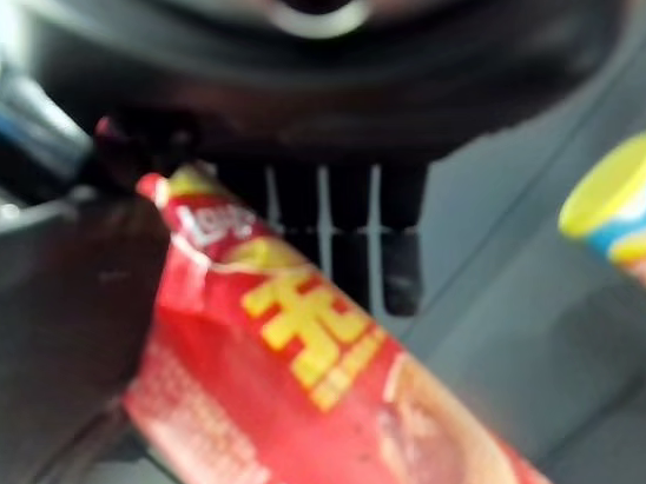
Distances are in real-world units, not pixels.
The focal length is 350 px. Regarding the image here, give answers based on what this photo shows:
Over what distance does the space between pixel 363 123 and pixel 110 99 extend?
4.5 centimetres

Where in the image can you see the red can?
[327,408]

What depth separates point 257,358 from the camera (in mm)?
79

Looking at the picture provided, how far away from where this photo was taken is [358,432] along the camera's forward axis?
0.257 ft

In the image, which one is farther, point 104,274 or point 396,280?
point 396,280

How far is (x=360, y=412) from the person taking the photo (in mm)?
79

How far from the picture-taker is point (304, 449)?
7.7 cm

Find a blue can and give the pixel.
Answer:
[645, 219]

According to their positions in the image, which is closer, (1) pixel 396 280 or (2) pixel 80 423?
(2) pixel 80 423

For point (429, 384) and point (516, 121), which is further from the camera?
point (429, 384)

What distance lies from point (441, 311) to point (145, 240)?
0.393 meters

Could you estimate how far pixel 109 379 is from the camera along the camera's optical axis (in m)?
0.076

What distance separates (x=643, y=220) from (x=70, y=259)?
0.283 meters

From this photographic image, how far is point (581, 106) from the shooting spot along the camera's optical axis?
33.1 cm

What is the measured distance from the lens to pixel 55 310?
6.3 centimetres

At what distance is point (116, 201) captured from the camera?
0.067 metres

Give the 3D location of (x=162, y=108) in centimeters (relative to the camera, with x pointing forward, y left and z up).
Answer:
(6.6, 2.9, 2.4)

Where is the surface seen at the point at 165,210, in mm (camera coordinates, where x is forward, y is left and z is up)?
(85, 37, 8)

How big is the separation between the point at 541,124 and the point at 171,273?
1.260ft
